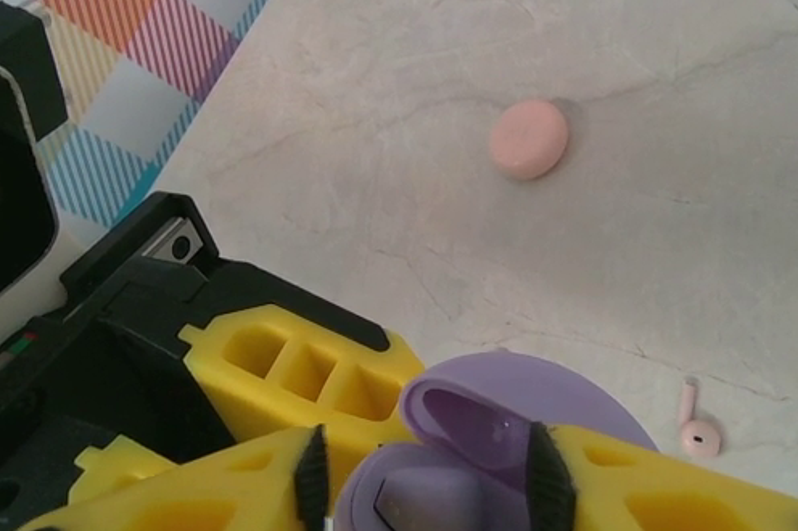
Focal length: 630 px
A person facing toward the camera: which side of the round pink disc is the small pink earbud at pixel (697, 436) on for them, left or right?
left
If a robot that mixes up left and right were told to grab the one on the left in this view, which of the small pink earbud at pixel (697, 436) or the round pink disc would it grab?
the small pink earbud
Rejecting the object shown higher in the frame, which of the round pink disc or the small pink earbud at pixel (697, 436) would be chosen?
the small pink earbud
